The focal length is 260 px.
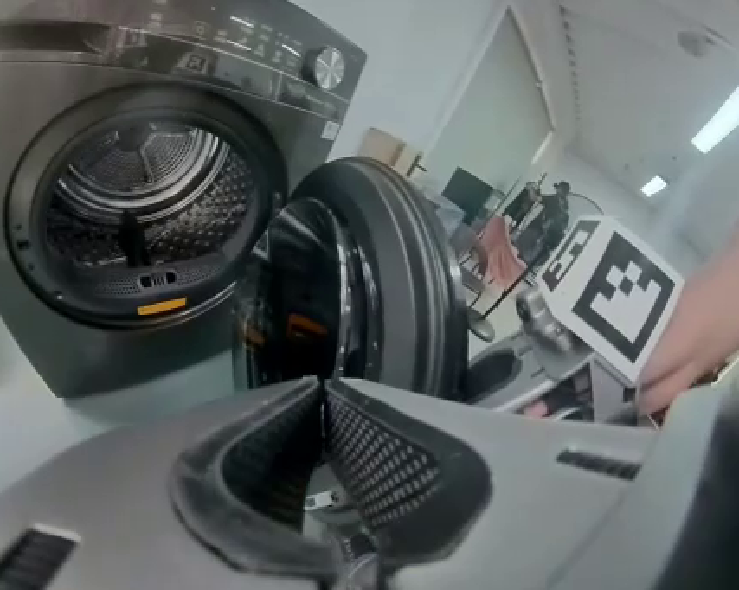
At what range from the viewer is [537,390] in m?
0.15

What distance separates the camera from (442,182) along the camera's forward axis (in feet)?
8.76

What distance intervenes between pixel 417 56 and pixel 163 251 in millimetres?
1691

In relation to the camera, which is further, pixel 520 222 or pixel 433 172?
pixel 520 222

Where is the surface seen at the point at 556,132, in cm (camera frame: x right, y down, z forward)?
(382.5, -299.4, 410.3)

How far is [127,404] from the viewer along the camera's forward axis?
19.05 inches

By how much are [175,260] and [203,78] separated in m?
0.37

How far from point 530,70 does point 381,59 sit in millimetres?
2640

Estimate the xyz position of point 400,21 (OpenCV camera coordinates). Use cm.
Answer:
(23.2, -140.3, 93.8)

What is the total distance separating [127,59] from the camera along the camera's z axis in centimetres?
12.4

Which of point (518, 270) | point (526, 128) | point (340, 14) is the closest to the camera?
point (340, 14)

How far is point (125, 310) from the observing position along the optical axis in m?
0.37

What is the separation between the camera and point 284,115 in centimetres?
31.8

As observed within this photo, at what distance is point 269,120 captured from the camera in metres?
0.31

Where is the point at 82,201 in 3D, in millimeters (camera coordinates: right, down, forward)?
(-435, -128, 237)

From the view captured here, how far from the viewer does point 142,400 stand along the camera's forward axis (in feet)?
1.70

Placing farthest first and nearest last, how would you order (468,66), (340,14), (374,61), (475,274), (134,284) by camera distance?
1. (475,274)
2. (468,66)
3. (374,61)
4. (340,14)
5. (134,284)

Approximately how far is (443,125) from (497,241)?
156.8 centimetres

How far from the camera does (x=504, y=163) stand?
3.51 metres

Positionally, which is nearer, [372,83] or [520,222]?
[372,83]

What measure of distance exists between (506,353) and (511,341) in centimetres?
1.3

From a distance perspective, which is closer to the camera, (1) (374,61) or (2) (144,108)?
(2) (144,108)

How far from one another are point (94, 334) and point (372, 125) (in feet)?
5.32
